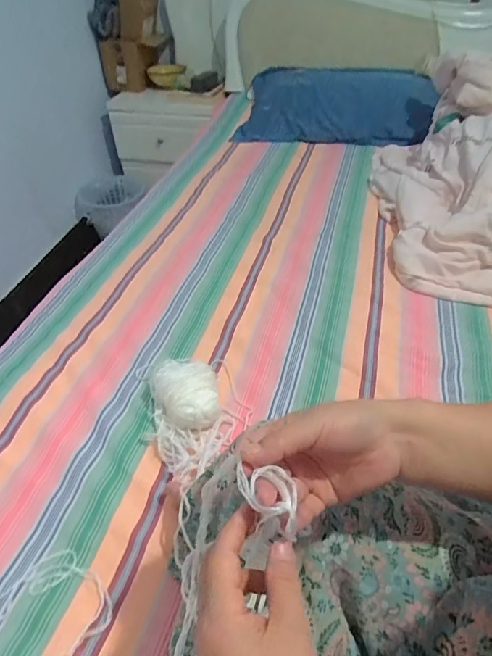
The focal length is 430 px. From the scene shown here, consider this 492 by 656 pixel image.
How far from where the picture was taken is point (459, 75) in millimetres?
1128

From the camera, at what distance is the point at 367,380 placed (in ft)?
2.25

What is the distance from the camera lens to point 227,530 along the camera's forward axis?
27.0 centimetres

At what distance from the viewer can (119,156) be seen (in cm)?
201.5

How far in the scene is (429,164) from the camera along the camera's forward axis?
1.07 meters

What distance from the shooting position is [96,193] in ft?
5.89

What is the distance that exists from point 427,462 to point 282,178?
1164mm

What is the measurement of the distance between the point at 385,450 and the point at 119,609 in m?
0.36

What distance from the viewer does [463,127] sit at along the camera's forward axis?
1044mm

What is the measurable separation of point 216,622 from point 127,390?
0.50 m

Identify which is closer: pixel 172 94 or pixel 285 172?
pixel 285 172

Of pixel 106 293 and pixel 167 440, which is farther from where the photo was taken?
pixel 106 293

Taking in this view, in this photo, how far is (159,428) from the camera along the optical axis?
2.026ft

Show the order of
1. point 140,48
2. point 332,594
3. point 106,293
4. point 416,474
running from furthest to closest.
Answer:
point 140,48, point 106,293, point 332,594, point 416,474

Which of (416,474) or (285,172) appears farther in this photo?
(285,172)

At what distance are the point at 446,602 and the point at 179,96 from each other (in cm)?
191.2

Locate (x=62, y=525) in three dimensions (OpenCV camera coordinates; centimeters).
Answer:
(-22.5, 24.3, 52.5)

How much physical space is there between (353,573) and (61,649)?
0.994ft

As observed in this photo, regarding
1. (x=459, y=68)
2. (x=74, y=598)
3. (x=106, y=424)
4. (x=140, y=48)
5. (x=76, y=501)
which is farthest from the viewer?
(x=140, y=48)

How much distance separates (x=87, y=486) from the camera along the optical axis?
0.56 m

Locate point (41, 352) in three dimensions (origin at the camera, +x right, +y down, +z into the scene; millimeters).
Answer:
(-353, 43, 749)

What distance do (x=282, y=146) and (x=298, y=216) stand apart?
481 millimetres

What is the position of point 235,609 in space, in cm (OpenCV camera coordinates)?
(-0.6, 15.6, 23.3)
